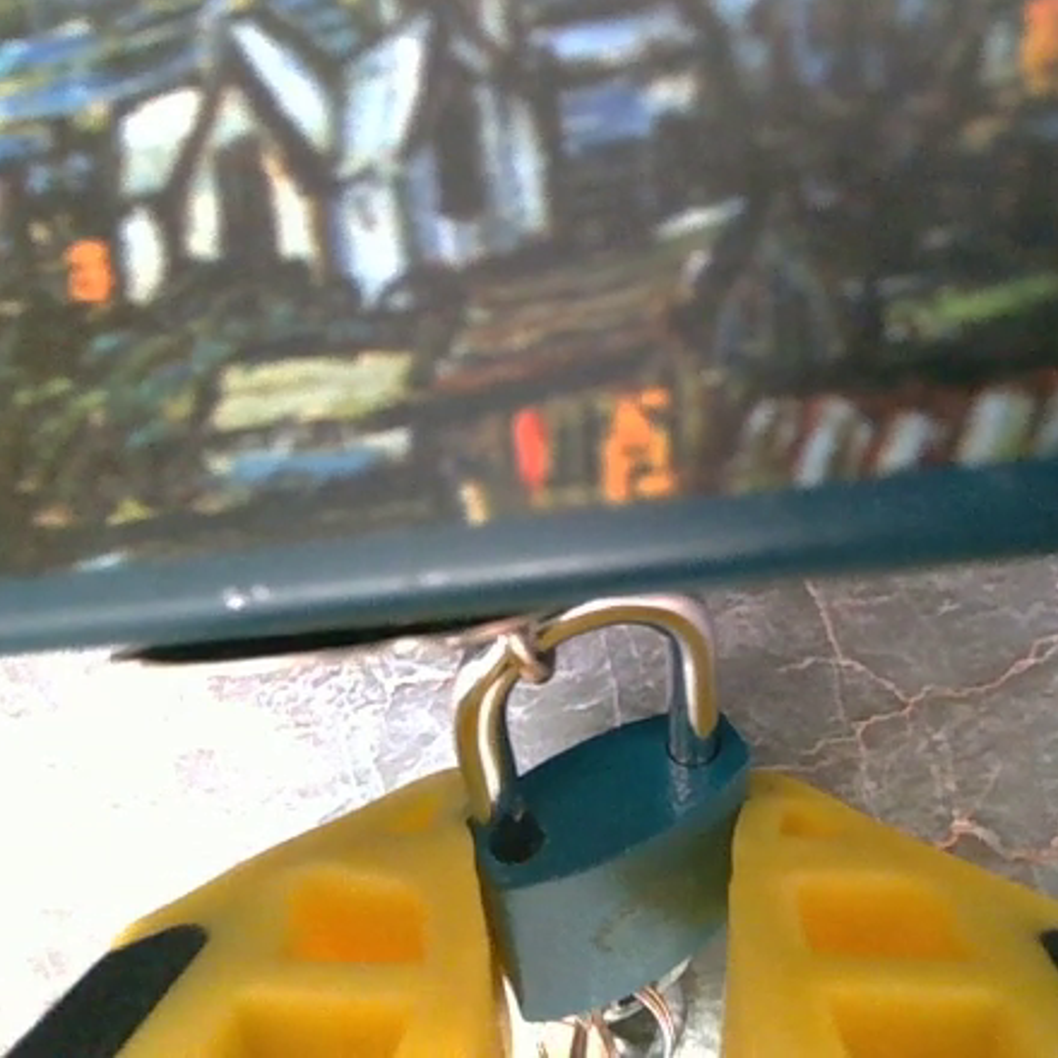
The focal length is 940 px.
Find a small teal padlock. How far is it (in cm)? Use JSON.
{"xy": [602, 842], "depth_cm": 7.6}
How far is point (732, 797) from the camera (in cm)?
8.1
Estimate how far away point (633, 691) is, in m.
0.107
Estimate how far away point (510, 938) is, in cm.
6.4
